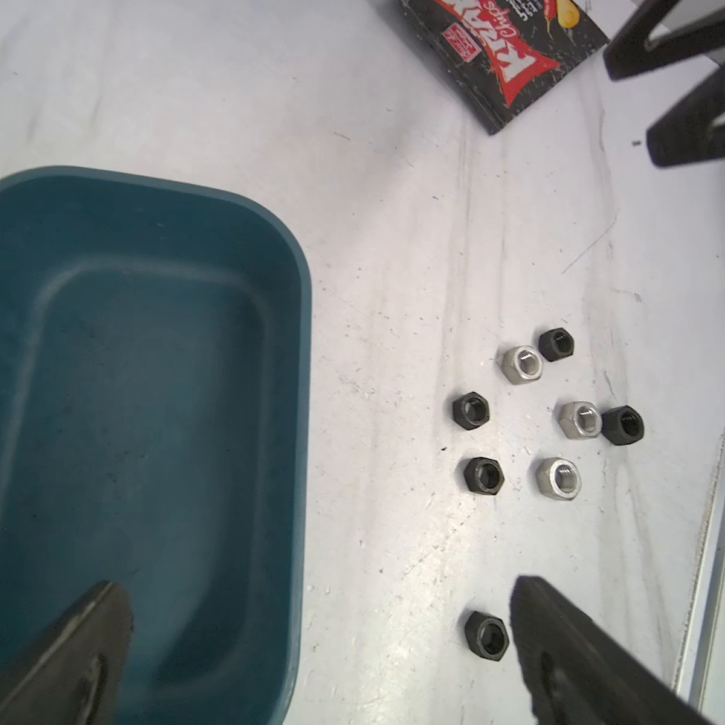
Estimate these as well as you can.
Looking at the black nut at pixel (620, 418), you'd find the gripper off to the left in this shot.
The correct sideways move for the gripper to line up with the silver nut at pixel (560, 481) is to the right.
